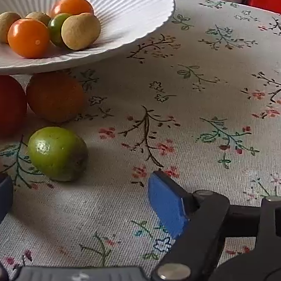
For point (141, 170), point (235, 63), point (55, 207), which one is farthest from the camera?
point (235, 63)

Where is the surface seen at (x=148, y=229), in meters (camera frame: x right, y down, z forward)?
(0.005, 0.042, 0.149)

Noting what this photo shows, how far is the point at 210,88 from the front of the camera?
22.6 centimetres

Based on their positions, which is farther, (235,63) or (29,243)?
(235,63)

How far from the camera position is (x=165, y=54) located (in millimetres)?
256

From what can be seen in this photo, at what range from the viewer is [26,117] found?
0.194 m

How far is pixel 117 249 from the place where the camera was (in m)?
0.139

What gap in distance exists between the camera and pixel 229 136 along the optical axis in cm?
19.4

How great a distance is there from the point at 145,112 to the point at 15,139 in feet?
0.270

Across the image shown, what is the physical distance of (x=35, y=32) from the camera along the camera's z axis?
0.207 metres

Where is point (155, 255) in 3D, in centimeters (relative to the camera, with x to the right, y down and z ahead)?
(0.8, 5.2, 13.9)

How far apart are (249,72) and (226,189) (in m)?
0.118

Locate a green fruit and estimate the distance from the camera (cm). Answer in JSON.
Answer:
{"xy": [58, 152], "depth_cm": 15.1}

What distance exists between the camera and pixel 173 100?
0.215 m

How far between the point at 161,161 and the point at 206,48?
0.132 m

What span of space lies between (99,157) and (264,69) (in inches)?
6.31

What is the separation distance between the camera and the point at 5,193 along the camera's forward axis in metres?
0.119

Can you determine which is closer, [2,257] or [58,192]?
[2,257]
